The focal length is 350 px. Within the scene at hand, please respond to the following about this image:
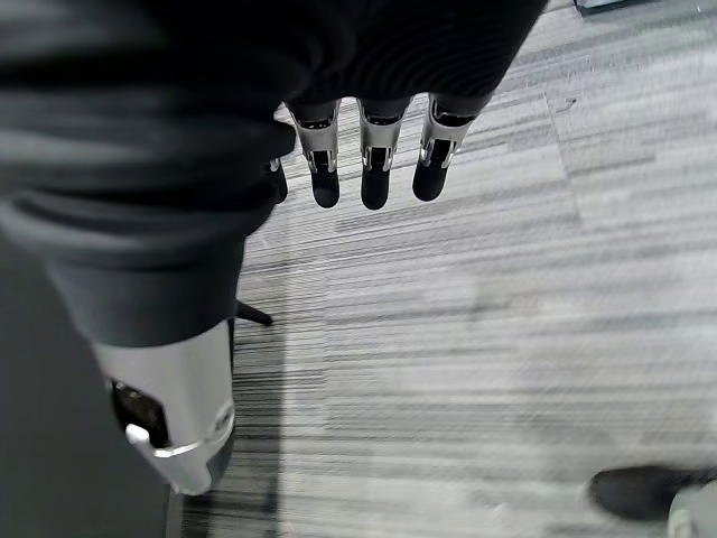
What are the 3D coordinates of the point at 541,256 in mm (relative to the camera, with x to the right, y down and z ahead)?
(319, -49, 565)

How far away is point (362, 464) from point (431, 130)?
561mm

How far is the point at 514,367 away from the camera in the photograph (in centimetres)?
53.0

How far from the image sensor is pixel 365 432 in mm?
584

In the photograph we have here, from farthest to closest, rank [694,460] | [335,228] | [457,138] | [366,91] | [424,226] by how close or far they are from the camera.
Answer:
[335,228] > [424,226] > [694,460] > [457,138] > [366,91]

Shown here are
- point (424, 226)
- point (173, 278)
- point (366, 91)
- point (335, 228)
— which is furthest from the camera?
point (335, 228)

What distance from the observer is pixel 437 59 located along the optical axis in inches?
3.18

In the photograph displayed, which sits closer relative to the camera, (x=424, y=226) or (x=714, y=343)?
(x=714, y=343)

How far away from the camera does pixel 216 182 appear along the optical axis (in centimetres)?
6.6

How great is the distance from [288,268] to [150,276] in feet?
2.219

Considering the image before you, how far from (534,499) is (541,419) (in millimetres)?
104

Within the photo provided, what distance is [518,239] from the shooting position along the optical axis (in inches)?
23.02

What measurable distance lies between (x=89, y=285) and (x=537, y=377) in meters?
0.577

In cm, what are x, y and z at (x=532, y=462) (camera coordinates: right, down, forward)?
(26.4, 24.2, 48.9)

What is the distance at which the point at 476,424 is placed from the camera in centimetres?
52.6

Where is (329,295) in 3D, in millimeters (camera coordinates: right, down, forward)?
(-22, 17, 681)

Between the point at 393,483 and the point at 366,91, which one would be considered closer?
the point at 366,91

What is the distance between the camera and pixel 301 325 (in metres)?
0.685

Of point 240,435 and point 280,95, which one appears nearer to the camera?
point 280,95

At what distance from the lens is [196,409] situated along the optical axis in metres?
0.084

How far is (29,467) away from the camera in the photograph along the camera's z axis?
28.0 cm

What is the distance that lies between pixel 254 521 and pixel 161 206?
70.1 centimetres

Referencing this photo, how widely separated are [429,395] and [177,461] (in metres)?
0.520
